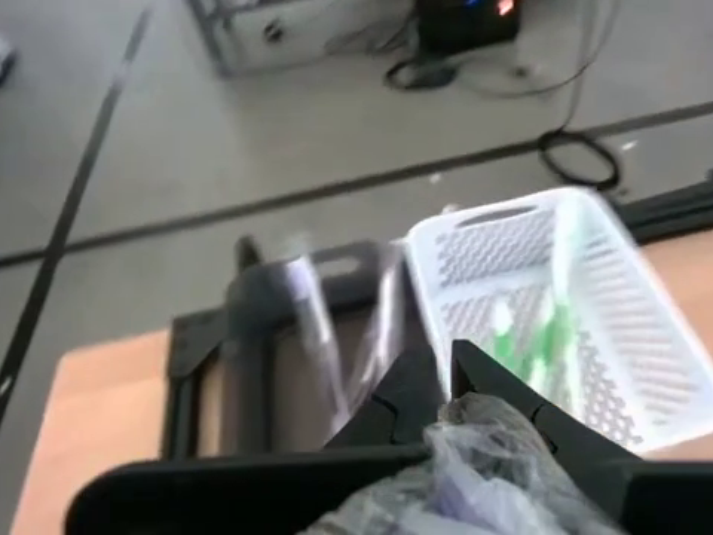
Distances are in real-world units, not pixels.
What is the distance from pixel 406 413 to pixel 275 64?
2703mm

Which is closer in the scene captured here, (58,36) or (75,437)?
(75,437)

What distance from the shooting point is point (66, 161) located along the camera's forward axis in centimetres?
227.1

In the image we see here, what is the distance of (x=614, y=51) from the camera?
210.0cm

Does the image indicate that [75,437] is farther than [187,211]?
No

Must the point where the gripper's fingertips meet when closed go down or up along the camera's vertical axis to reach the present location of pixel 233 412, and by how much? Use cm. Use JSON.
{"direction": "down", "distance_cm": 7.6}

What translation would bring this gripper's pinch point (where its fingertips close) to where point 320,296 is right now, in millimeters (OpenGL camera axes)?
(-45, 0, -237)

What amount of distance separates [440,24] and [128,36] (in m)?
1.984

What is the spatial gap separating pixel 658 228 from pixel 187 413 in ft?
1.378

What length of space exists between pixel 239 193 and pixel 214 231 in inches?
7.91

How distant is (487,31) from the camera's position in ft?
7.300

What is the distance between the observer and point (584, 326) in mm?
369

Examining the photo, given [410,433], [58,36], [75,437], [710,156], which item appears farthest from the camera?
[58,36]

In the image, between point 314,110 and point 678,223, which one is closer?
point 678,223

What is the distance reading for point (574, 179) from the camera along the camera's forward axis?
5.171ft

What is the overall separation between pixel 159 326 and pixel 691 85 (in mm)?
2221

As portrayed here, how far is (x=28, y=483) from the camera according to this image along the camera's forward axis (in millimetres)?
380

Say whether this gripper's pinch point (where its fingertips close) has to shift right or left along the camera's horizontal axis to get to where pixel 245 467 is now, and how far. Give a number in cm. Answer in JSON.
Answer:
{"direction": "left", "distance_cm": 2.8}

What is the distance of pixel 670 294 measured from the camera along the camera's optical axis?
14.77 inches

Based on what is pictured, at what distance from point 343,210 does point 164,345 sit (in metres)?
1.342

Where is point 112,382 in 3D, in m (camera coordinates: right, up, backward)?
(-0.206, -0.098, -0.424)

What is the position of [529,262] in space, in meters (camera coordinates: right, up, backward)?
(0.148, 0.004, -0.401)

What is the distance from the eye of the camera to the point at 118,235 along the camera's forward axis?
6.172 ft

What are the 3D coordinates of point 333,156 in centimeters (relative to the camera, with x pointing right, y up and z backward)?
(-8.8, 44.4, -195.6)

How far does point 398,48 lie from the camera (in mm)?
2416

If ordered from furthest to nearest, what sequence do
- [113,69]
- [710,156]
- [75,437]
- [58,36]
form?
[58,36], [113,69], [710,156], [75,437]

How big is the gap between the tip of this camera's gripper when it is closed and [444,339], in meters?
0.284
